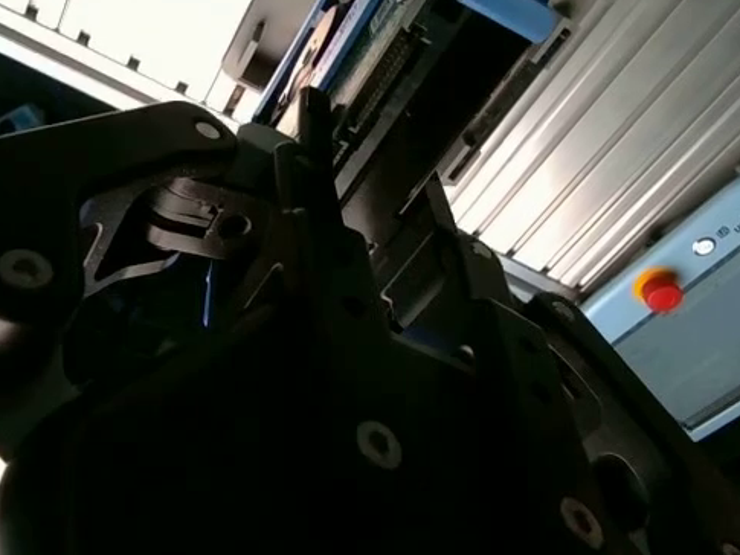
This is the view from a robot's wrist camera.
The round red button at [658, 285] — how wide is it in reality, in cm? Return JSON.
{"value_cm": 3.7}
distance camera the round red button at [658, 285]
Give it in cm. Return JSON.
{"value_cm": 49.6}
